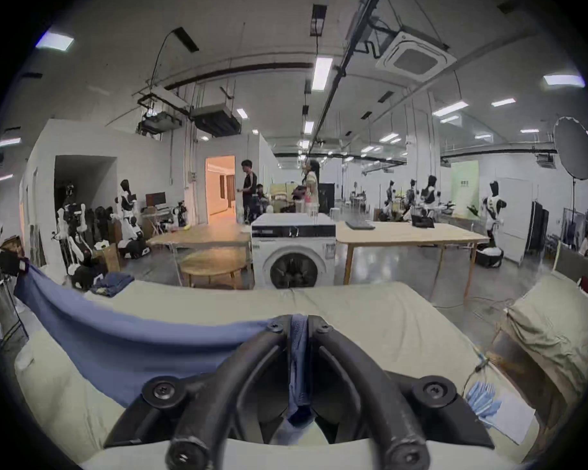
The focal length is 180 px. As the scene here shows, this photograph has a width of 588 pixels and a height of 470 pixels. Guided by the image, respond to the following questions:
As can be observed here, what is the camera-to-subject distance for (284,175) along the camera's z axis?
8.055 metres

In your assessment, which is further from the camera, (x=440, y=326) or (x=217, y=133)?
(x=217, y=133)

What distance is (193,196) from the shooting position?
569.8cm

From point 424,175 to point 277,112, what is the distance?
274.75 inches

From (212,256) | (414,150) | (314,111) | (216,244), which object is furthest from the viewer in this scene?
(314,111)

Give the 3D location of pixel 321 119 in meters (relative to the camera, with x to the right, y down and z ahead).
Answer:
(0.955, -4.107, 5.603)

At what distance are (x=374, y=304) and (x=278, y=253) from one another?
0.718 m

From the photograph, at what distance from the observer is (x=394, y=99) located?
5485 mm

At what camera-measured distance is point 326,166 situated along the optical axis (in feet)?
24.896

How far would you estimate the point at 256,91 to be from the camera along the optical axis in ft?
18.308

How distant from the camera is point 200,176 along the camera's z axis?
225.79 inches

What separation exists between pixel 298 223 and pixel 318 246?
0.679 ft

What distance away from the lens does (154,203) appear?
13.538 ft

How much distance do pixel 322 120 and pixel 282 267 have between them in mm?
6290

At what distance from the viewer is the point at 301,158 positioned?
7.909 m

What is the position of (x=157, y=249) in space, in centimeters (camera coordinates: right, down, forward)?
(-298.4, 30.4, 328.2)

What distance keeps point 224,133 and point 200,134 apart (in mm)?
1192

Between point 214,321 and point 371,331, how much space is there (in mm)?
611

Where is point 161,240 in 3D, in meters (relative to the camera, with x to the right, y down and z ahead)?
(-1.124, 0.042, 1.292)

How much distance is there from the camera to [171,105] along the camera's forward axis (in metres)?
3.222

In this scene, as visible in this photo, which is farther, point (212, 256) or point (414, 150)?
point (414, 150)

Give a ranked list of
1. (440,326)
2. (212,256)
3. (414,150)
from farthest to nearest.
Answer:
1. (414,150)
2. (212,256)
3. (440,326)

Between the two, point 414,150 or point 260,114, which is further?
point 260,114
